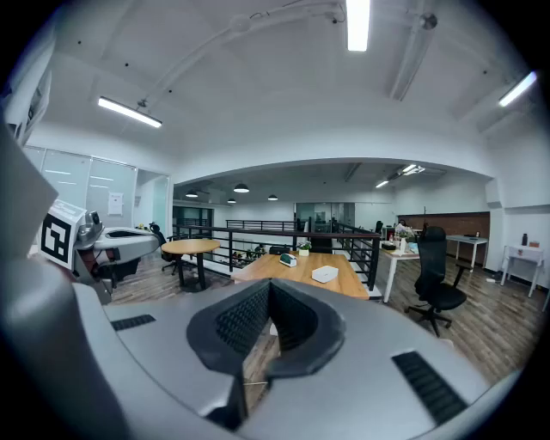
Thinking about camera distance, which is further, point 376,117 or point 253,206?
point 253,206

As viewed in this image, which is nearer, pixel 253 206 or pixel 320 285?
pixel 320 285

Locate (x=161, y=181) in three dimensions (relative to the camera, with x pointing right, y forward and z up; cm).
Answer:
(-332.5, 310.5, 104.1)

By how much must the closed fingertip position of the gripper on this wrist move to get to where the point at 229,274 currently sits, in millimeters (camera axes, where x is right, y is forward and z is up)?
(-859, 2282, -1105)

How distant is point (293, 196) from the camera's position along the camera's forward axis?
705.1 cm

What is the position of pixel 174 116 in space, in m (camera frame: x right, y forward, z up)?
(-2.598, 2.437, 2.671)

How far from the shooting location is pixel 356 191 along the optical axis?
19.807 feet

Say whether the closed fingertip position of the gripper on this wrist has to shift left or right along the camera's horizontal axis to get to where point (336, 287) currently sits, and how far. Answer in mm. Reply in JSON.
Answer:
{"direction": "right", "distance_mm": 451}

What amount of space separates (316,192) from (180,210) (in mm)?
7590

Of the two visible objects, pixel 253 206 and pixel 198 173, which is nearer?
pixel 198 173

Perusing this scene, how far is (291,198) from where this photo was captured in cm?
706.9

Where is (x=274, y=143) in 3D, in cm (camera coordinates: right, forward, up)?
(3.8, 213.9, 129.9)

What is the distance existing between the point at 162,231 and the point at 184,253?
238.8cm

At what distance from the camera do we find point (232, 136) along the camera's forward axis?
247.0cm

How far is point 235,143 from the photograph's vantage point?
8.007 ft

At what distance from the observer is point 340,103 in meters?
1.714

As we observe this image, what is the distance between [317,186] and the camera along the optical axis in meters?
6.660

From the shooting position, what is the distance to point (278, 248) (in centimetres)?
163.9

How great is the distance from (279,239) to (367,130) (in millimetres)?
6074

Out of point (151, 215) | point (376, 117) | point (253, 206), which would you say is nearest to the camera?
point (376, 117)

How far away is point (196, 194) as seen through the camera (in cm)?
554.9

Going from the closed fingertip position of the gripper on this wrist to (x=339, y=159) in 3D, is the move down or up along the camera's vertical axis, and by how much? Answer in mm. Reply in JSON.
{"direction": "up", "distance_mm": 955}

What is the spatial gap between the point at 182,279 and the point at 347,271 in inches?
96.87

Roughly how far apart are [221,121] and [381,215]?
7.806 meters

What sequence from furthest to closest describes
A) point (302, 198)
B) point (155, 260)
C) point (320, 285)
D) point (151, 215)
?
point (302, 198) → point (151, 215) → point (155, 260) → point (320, 285)

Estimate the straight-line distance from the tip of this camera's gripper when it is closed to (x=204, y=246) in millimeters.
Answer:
2192

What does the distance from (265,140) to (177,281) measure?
10.293ft
